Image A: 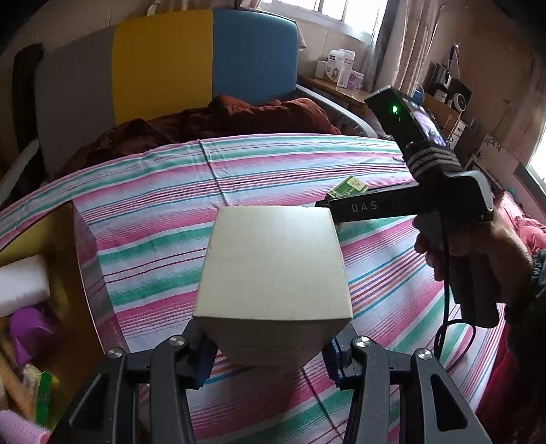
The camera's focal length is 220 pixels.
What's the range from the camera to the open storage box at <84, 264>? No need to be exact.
108 millimeters
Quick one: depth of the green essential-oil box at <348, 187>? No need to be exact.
243 millimeters
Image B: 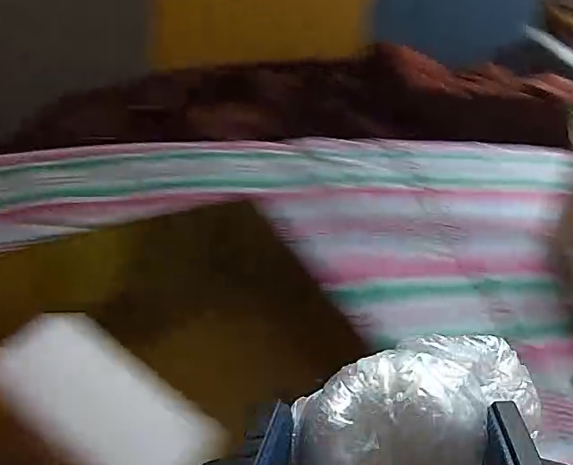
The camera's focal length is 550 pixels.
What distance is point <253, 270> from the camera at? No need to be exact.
341 millimeters
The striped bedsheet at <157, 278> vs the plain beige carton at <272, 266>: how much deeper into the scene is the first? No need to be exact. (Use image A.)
86 millimeters
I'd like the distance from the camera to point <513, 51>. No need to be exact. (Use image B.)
1017 millimeters
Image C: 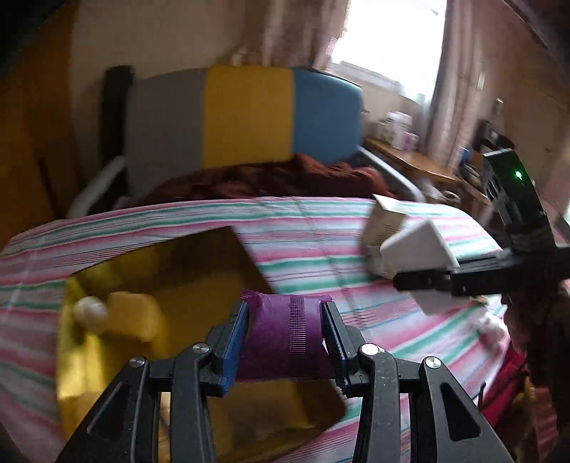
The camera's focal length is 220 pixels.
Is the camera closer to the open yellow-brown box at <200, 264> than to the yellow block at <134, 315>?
no
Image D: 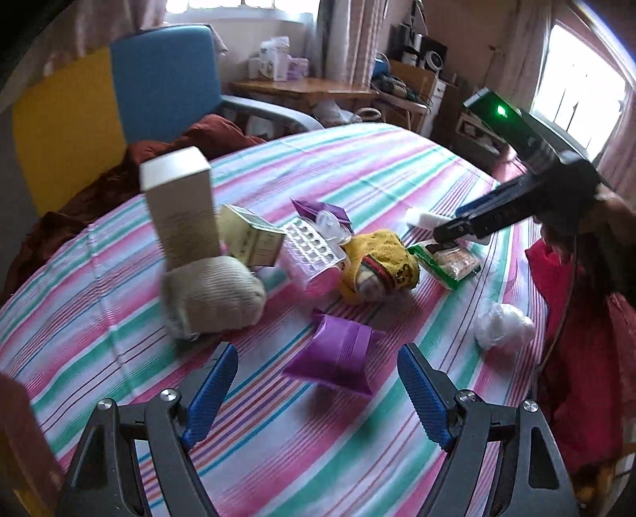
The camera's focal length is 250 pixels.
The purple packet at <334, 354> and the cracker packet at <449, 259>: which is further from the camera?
the cracker packet
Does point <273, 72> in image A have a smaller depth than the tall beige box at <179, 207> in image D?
no
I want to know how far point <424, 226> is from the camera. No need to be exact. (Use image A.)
132 millimeters
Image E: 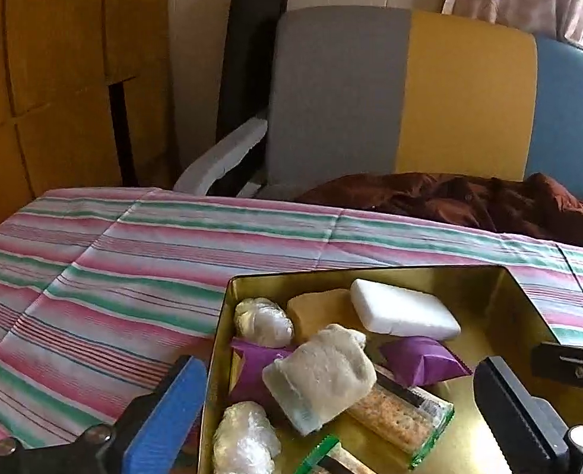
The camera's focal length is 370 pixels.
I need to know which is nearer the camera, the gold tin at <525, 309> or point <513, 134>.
the gold tin at <525, 309>
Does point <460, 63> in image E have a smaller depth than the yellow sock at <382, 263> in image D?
no
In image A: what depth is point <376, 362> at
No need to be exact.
59 millimeters
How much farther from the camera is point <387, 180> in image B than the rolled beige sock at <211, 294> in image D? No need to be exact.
312 millimeters
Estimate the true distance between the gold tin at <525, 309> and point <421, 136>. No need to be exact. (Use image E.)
736 millimeters
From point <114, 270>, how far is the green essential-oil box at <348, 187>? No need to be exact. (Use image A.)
263 millimeters
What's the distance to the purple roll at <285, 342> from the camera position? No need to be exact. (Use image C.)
95 millimeters
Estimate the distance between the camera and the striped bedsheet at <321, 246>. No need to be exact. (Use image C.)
378 millimeters
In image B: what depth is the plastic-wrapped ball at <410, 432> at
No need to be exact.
104 millimeters
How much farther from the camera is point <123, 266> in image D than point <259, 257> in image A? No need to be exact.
117 millimeters
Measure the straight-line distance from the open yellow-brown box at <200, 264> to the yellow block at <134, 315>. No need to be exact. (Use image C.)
132 millimeters
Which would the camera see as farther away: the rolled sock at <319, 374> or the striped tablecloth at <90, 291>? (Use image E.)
the striped tablecloth
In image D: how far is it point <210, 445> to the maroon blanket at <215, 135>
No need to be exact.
431 millimeters
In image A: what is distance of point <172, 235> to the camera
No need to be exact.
193 millimeters
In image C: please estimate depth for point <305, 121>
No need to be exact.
851 millimeters
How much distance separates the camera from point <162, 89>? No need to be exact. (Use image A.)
603 millimeters
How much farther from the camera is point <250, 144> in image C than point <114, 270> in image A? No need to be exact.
692 millimeters
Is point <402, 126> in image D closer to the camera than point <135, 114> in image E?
no
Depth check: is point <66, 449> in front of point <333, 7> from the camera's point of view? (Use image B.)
yes
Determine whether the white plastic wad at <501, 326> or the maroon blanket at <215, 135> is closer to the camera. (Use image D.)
the white plastic wad
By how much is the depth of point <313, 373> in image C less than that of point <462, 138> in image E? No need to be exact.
797 millimeters
